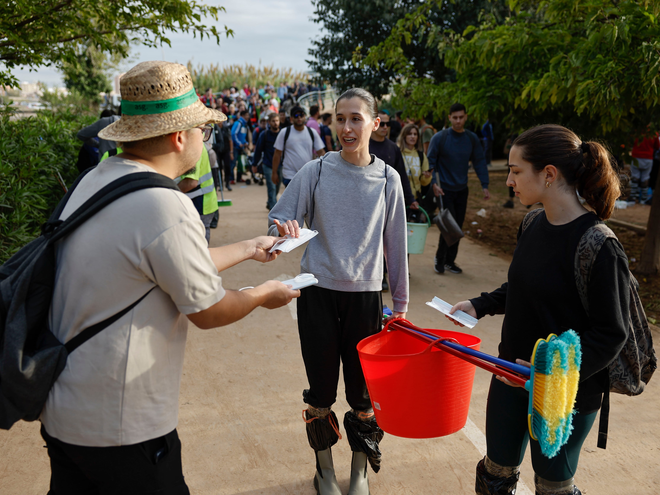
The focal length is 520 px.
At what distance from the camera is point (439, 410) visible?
7.41 feet

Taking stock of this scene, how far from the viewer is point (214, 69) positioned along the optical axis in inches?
1680

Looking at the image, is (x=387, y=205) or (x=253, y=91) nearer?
(x=387, y=205)

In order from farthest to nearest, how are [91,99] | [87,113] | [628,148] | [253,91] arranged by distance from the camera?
[253,91]
[91,99]
[87,113]
[628,148]

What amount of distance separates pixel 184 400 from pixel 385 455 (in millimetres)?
1608

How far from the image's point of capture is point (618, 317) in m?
1.84

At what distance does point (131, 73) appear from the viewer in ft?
5.39

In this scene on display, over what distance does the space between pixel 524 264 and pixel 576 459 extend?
0.82 m

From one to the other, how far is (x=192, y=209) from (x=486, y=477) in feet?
5.72

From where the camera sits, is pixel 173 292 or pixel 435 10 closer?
pixel 173 292

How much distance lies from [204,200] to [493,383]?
3680 millimetres

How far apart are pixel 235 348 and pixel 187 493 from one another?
3.13 metres

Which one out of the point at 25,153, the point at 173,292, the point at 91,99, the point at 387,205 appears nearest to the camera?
the point at 173,292

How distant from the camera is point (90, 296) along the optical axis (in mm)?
1484

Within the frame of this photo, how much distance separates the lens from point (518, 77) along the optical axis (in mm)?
6294

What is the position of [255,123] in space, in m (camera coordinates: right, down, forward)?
(-3.01, -4.97, 20.81)

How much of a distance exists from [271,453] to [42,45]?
17.6 feet

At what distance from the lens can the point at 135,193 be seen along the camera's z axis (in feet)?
4.89

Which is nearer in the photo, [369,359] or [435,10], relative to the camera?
[369,359]

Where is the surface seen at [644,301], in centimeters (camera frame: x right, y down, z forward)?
(389, 67, 628)

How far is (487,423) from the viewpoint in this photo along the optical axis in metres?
2.30

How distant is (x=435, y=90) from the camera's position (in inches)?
310

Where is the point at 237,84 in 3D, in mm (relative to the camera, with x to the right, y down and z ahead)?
(-7370, -13060, 41472)
